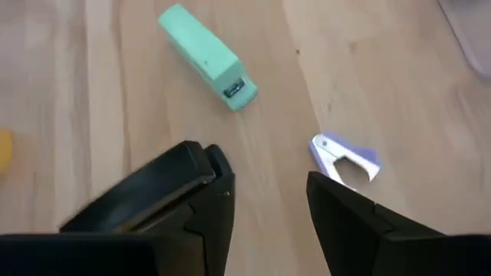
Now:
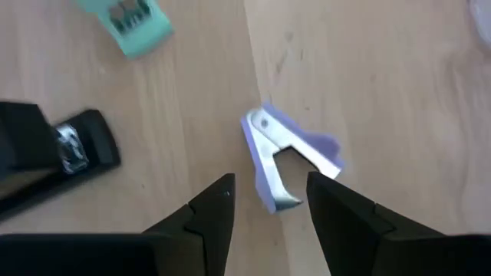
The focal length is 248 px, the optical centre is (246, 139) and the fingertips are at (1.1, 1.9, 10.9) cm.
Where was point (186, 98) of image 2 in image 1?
[270, 132]
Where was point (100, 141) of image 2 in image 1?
[221, 162]
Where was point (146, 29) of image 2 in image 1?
[243, 93]
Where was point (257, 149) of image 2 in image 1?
[322, 160]
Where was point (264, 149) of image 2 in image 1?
[326, 159]
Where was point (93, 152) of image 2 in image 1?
[218, 169]
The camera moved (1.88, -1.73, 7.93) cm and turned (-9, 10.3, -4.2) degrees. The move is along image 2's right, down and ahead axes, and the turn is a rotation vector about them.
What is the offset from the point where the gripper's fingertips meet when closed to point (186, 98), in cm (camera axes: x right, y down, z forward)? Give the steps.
Match in image 1: (270, 132)
Lens distortion: small
With the camera's turn undone = (270, 132) rotated by (9, -10.3, 4.2) degrees = (227, 93)
Shift in x = 227 - 186 = 41 px
Pixels from centre = 227 - 246 = -19 px
Depth = (focal length * move right - pixels from centre * move ahead) / shift = (248 * 1.88 - (-19) * 7.93) / 41 = (466.24 - (-150.67)) / 41 = 616.91 / 41 = 15.0 cm
Right of the camera = (x - centre x) * depth / focal length = (186 - 246) * 15.0 / 248 = -3.6 cm
Down from the camera = (y - centre y) * depth / focal length = (98 - 139) * 15.0 / 248 = -2.5 cm
From the fingertips = (right, down, depth) - fingertips = (-3.6, -2.5, 15.0) - (1.1, 1.9, 10.9) = (-4.7, -4.4, 4.1) cm
Between the fingers? no
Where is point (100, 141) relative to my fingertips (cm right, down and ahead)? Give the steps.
Match in image 1: (221, 162)
Lens distortion: small
With the camera's turn undone = (221, 162) rotated by (9, -10.3, 4.2) degrees = (174, 119)
Shift in x = 174 - 100 = 74 px
Pixels from centre = 174 - 246 = -72 px
Depth = (focal length * move right - pixels from centre * move ahead) / shift = (248 * 1.88 - (-72) * 7.93) / 74 = (466.24 - (-570.96)) / 74 = 1037.2 / 74 = 14.0 cm
Right of the camera = (x - centre x) * depth / focal length = (100 - 246) * 14.0 / 248 = -8.2 cm
Down from the camera = (y - centre y) * depth / focal length = (141 - 139) * 14.0 / 248 = 0.1 cm
From the fingertips = (right, down, depth) - fingertips = (-8.2, 0.1, 14.0) - (1.1, 1.9, 10.9) = (-9.3, -1.8, 3.1) cm
Between the fingers? no
